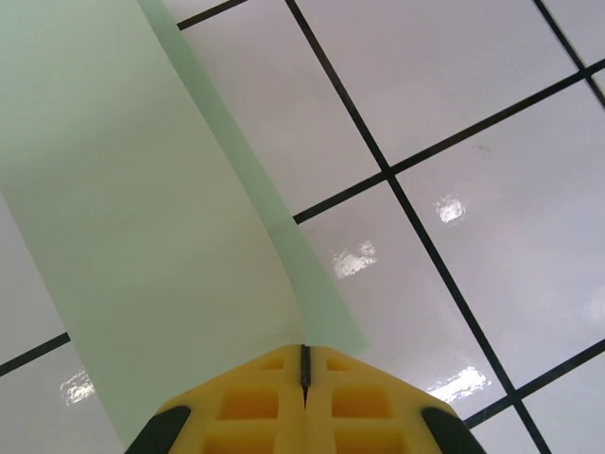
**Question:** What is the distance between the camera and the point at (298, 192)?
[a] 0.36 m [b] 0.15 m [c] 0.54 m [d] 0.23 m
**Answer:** [b]

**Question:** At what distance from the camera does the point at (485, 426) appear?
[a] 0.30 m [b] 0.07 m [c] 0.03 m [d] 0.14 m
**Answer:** [d]

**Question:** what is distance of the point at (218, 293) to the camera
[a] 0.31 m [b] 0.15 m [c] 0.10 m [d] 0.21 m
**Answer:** [b]

